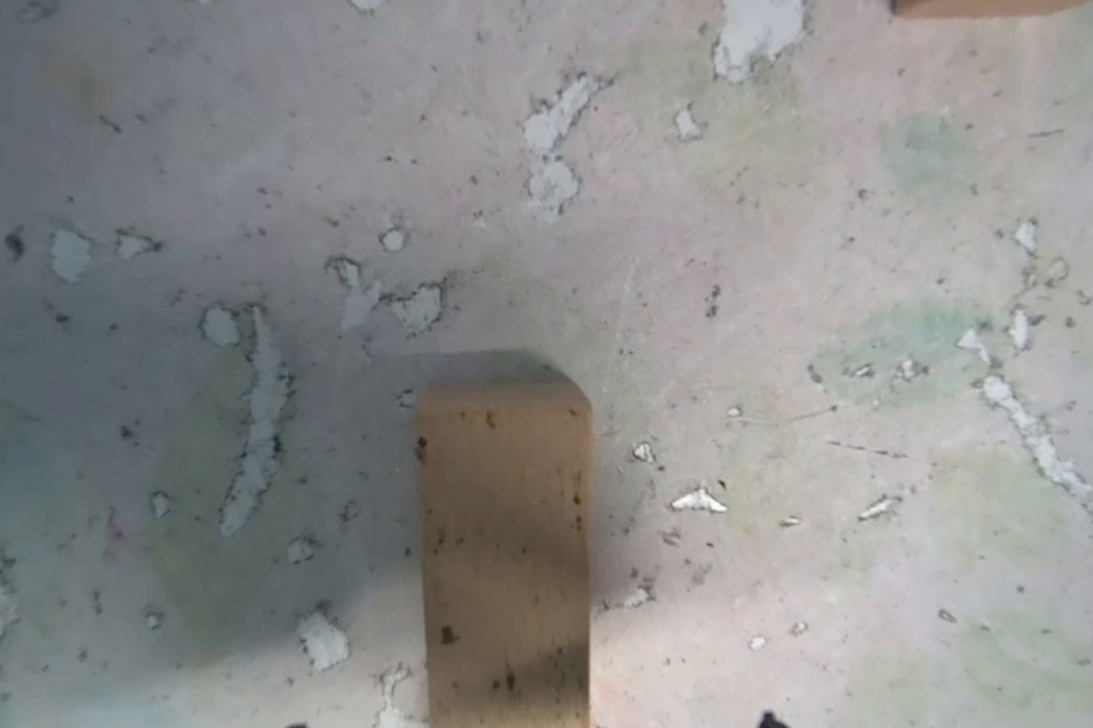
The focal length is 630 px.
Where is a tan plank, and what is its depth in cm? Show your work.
Position in the image: (505, 440)
Endpoints: (427, 632), (588, 628)
Size in the image = sqrt((588 - 427)^2 + (632 - 628)^2) = 161 px
Real size ≈ 2.8 cm
Distance = focal length * real size / size in the image = 630 * 2.8 / 161 = 11.0 cm
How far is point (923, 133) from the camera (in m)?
0.108
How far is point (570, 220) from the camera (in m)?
0.106
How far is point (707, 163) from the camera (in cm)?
10.6
